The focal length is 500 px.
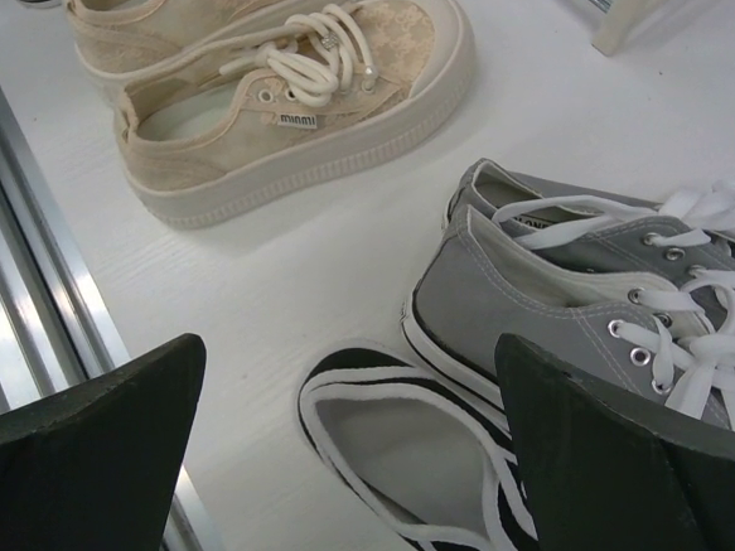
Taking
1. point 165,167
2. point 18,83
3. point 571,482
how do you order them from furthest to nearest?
point 18,83 → point 165,167 → point 571,482

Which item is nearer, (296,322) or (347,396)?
(347,396)

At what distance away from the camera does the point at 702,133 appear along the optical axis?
0.343m

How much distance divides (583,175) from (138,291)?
0.310 metres

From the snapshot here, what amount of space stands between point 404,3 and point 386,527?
1.062ft

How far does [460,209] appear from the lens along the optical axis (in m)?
0.252

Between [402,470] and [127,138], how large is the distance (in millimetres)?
243

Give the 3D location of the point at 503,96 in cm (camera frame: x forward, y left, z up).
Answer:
(35.7, -9.8, 12.9)

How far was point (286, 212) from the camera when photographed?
33.9cm

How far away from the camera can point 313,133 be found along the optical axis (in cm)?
30.1

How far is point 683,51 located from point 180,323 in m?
0.406

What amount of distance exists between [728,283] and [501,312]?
0.354 feet

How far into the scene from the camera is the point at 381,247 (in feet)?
1.079

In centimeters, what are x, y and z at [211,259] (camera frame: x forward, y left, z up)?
(33.1, 10.5, 1.1)

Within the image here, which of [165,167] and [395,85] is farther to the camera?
[395,85]

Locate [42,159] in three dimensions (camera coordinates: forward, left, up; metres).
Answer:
(0.358, 0.240, 0.086)

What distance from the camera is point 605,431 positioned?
0.284 ft

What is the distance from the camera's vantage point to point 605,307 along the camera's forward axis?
233mm

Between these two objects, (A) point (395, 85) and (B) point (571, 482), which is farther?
(A) point (395, 85)

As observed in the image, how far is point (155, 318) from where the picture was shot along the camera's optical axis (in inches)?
12.63

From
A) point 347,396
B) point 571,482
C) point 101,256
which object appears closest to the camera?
point 571,482

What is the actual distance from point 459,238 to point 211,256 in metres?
0.175

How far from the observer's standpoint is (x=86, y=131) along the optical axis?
1.192ft
